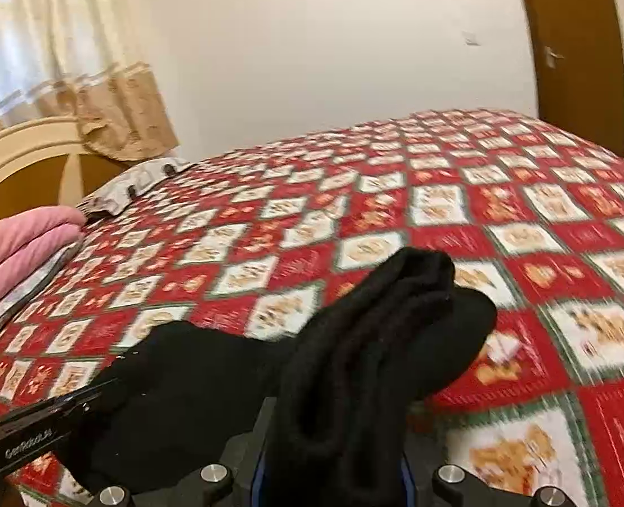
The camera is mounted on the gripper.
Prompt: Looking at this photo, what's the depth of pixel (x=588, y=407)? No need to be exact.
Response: roughly 14 centimeters

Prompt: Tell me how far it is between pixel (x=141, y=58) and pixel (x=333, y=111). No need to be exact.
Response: roughly 130 centimeters

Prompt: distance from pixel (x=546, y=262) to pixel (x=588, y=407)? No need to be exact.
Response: roughly 19 centimeters

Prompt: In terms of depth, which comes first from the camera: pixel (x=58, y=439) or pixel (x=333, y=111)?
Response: pixel (x=58, y=439)

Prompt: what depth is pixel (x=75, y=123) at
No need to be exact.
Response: roughly 127 centimeters

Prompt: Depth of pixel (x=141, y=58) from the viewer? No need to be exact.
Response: roughly 167 centimeters

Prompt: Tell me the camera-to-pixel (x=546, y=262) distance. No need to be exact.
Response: roughly 30 centimeters

